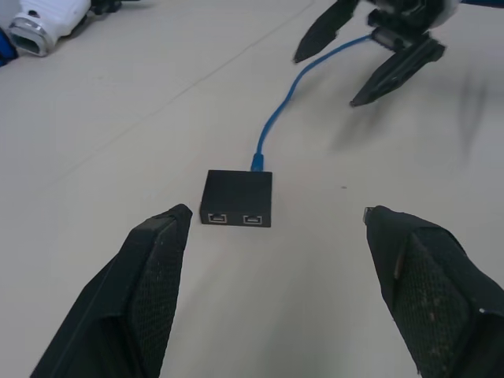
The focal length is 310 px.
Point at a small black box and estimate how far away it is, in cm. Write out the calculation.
Location: (237, 196)
Opposite edges: (202, 197), (271, 199)
Apparent size = sqrt((271 - 202)^2 + (199 - 197)^2) = 69 px
Actual size ≈ 5.4 cm
Distance = focal length * actual size / apparent size = 310 * 5.4 / 69 = 24.3 cm
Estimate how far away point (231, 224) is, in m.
0.239
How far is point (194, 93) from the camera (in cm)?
36.1
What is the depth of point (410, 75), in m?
0.251
